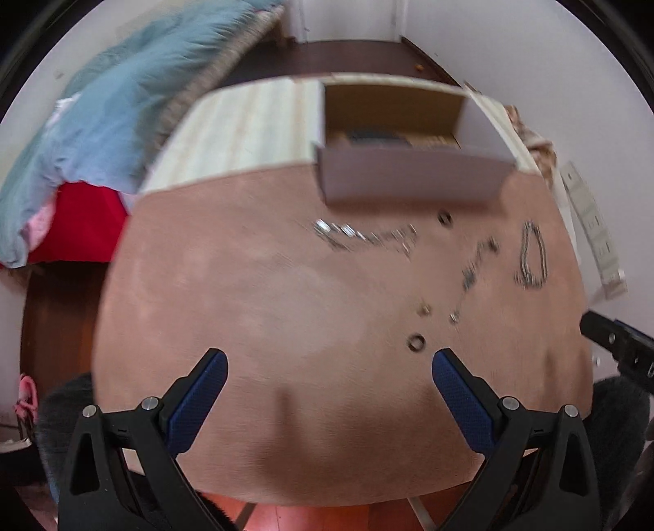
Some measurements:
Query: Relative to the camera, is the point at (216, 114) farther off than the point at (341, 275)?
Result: yep
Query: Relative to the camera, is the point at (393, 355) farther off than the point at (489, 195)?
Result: nope
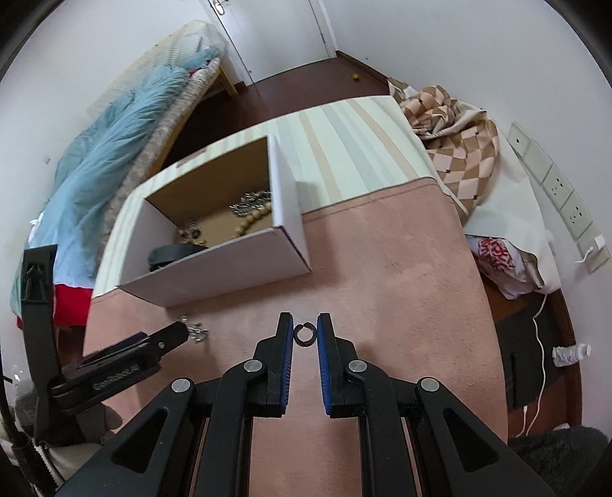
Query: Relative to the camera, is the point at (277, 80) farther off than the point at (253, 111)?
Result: yep
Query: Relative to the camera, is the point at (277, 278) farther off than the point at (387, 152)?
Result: nope
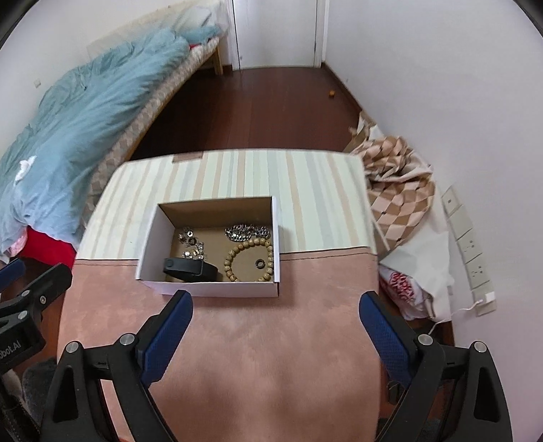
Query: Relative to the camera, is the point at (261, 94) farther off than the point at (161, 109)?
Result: yep
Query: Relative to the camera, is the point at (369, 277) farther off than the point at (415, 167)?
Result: nope
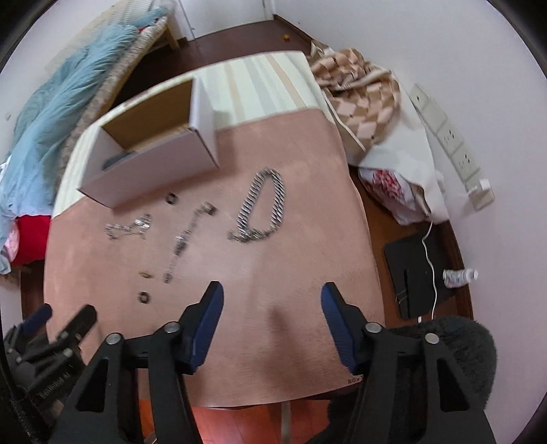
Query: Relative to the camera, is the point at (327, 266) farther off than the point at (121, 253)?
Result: nope
